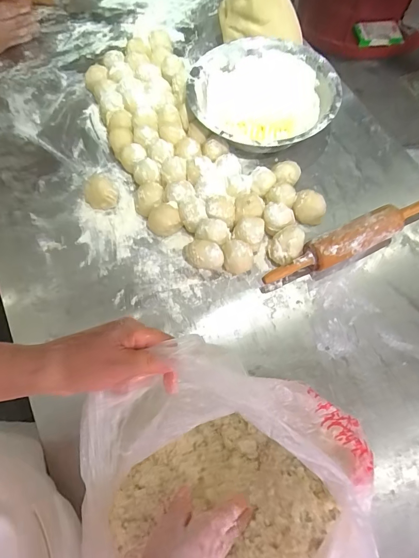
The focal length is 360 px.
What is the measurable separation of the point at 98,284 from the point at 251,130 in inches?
16.68

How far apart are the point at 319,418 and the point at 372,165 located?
530 mm

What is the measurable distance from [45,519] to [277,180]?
1.857 ft

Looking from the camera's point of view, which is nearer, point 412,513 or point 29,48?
point 412,513

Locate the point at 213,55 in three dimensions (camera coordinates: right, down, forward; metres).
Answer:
(0.009, -0.453, 0.726)

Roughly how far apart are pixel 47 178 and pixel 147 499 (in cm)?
59.7

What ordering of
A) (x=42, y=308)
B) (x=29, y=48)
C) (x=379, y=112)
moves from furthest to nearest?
(x=379, y=112) → (x=29, y=48) → (x=42, y=308)

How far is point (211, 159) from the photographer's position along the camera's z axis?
0.666m

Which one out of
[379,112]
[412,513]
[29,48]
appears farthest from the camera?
[379,112]

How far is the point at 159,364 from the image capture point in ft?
1.063

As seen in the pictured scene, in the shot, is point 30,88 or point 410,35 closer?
point 30,88

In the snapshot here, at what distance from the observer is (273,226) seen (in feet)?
2.009

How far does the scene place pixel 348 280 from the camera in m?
0.606

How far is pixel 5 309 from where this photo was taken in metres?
0.604

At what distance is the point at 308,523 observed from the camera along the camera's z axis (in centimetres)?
37.6

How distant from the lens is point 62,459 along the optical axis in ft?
1.638

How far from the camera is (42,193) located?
0.695 meters

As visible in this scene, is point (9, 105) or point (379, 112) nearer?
point (9, 105)

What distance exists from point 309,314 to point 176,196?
29.5 centimetres

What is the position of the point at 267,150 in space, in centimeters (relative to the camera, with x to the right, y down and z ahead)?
(11.2, -24.8, 68.9)

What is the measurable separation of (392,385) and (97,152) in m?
0.685

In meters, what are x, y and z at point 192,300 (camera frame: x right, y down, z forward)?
(-0.029, 0.035, 0.592)

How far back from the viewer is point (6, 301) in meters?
0.611
